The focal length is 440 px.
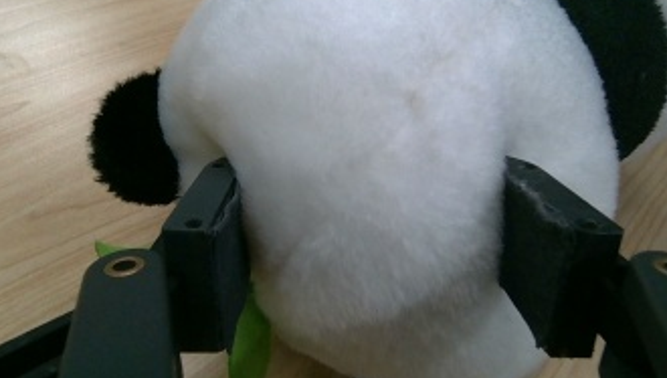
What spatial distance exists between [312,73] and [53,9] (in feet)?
0.682

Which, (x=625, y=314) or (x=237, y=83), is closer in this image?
(x=625, y=314)

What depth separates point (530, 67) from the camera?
0.104m

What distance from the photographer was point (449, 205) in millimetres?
96

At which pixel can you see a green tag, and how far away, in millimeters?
(249, 348), 104 millimeters

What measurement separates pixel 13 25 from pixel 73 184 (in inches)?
4.44

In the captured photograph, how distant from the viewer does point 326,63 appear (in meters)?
0.095

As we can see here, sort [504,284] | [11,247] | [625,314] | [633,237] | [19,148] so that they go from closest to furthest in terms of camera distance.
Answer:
[625,314] → [504,284] → [11,247] → [19,148] → [633,237]

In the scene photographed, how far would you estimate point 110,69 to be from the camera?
0.206 m

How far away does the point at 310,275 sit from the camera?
102mm

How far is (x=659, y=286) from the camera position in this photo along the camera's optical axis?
0.204 ft

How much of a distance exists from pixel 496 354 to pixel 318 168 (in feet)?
0.207

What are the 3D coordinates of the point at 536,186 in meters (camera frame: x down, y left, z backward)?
(0.000, -0.038, -0.082)

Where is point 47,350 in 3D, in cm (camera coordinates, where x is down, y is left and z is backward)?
(2.5, 4.5, -6.8)

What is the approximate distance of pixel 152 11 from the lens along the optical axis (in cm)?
24.3

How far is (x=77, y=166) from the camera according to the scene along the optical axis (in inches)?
6.68

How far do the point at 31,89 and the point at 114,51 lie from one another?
0.044 metres

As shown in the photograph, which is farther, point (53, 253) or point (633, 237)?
point (633, 237)
